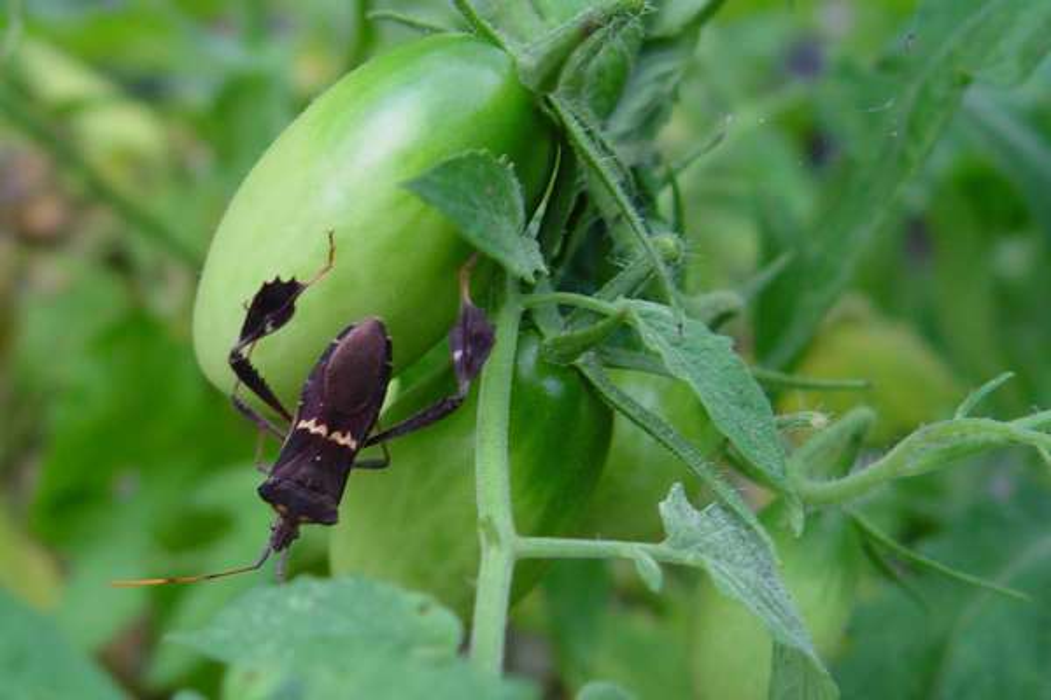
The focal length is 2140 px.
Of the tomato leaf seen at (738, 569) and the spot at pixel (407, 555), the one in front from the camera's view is the tomato leaf seen at (738, 569).
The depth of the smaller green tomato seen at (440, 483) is 26.9 cm.
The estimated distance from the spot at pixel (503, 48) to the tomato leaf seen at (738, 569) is 7.0 cm.
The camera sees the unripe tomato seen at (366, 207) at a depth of 24.8 cm.
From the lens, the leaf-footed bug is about 26.6 cm away.
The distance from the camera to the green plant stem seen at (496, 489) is 24.0 cm.
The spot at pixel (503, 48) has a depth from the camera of 25.9 cm.
